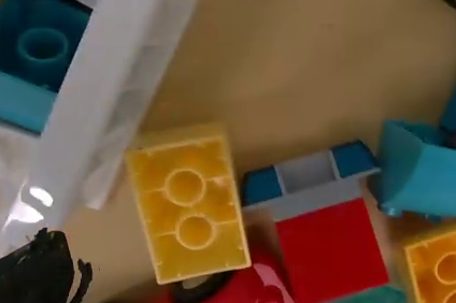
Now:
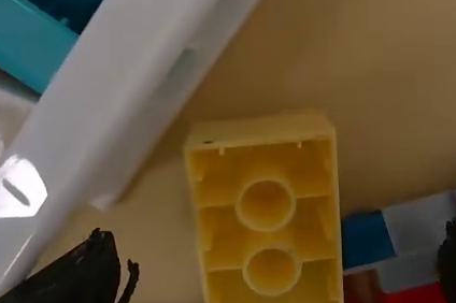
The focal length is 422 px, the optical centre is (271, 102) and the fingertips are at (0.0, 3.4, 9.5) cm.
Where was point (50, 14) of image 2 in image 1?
[35, 83]
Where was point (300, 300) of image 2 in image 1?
[217, 250]
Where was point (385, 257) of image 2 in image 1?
[275, 196]
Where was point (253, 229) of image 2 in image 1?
[178, 204]
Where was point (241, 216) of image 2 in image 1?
[169, 196]
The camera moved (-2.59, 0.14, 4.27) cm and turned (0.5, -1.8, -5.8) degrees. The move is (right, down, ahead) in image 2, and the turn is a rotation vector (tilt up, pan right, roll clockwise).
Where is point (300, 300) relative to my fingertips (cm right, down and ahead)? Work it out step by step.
Match in image 1: (217, 250)
Lens distortion: small
Without the rotation = (217, 250) rotated by (-0.5, 1.8, 5.8) degrees = (215, 248)
Parallax in x = 215 - 300 = -85 px
Pixels from centre = 215 - 271 = -56 px
Depth = (focal length × move right - pixels from centre × move ahead) / parallax = (422 × (-2.59) - (-56) × 4.27) / (-85) = (-1092.98 - (-239.12)) / (-85) = -853.86 / (-85) = 10.0 cm
Right of the camera = (x - centre x) × depth / focal length = (300 - 271) × 10.0 / 422 = 0.7 cm
Down from the camera = (y - centre y) × depth / focal length = (300 - 102) × 10.0 / 422 = 4.7 cm
Offset = (right, down, depth) - fingertips = (0.7, 4.7, 10.0) - (0.0, 3.4, 9.5) = (0.7, 1.3, 0.5) cm
If I closed now, would that point be between the fingertips? maybe
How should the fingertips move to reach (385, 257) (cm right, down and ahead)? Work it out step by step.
Match in image 1: (275, 196)
Lens distortion: small
Without the rotation = (275, 196) rotated by (-0.5, 1.8, 5.8) degrees = (279, 201)
Parallax in x = 279 - 385 = -106 px
Pixels from centre = 279 - 271 = 8 px
Depth = (focal length × move right - pixels from centre × move ahead) / parallax = (422 × (-2.59) - 8 × 4.27) / (-106) = (-1092.98 - 34.16) / (-106) = -1127.14 / (-106) = 10.6 cm
Right of the camera = (x - centre x) × depth / focal length = (385 - 271) × 10.6 / 422 = 2.9 cm
Down from the camera = (y - centre y) × depth / focal length = (257 - 102) × 10.6 / 422 = 3.9 cm
Offset = (right, down, depth) - fingertips = (2.9, 3.9, 10.6) - (0.0, 3.4, 9.5) = (2.9, 0.5, 1.1) cm
If I closed now, would that point be between the fingertips? maybe
